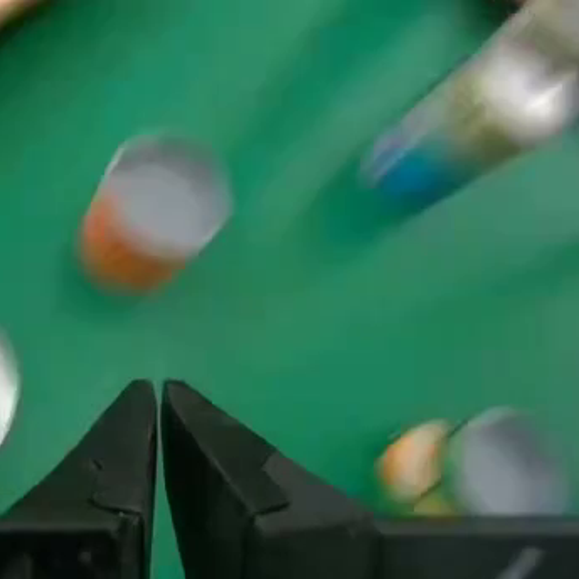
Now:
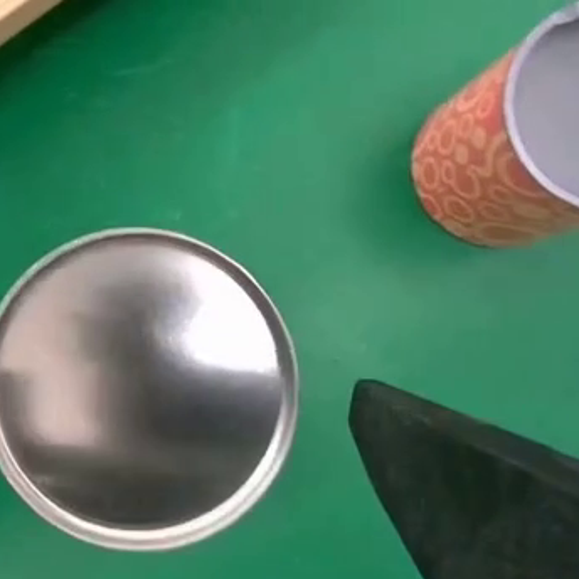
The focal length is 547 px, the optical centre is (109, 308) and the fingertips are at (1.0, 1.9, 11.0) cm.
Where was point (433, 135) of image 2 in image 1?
[86, 228]
